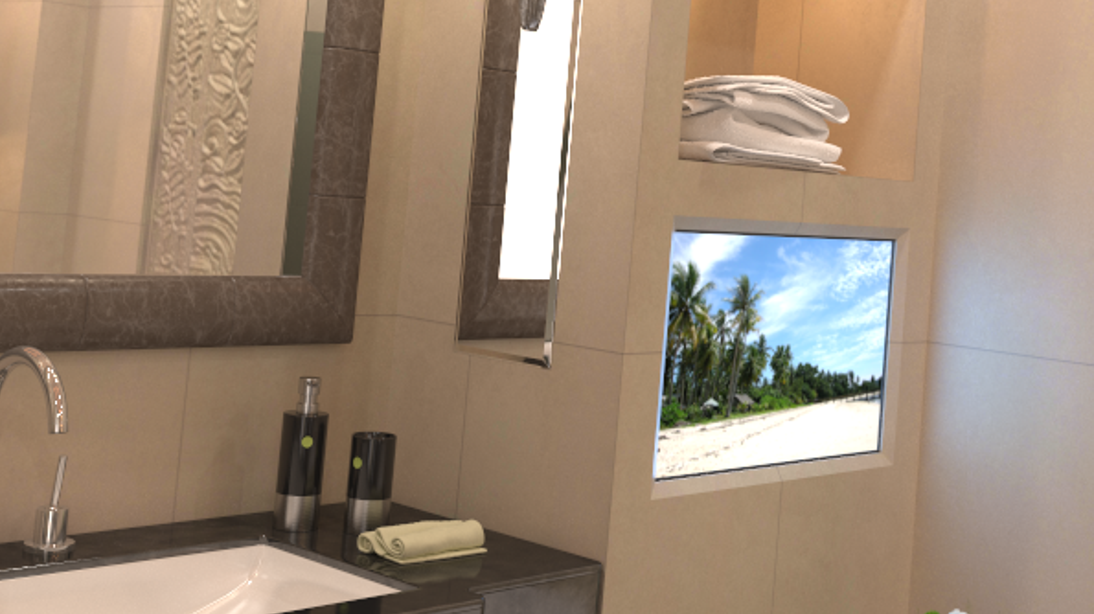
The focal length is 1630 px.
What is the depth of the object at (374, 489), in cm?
230.0
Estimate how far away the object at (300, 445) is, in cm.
229.3
